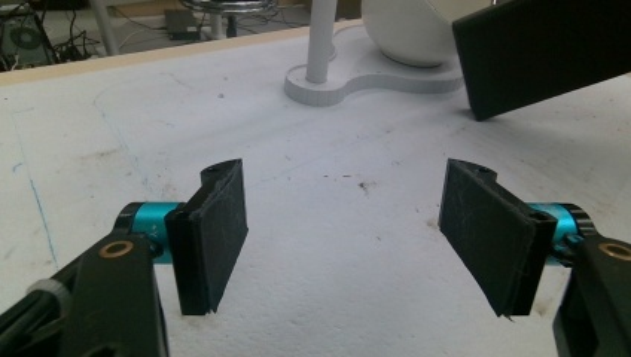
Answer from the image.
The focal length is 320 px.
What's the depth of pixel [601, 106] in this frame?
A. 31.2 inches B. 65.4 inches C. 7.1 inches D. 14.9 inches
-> D
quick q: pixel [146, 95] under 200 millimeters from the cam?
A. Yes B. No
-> B
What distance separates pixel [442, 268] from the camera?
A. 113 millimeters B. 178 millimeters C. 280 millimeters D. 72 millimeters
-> B
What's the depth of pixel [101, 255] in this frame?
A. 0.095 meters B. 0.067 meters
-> B
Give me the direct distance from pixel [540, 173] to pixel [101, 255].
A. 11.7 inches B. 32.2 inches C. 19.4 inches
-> A
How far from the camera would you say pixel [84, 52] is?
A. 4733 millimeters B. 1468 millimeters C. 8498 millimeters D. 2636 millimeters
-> B
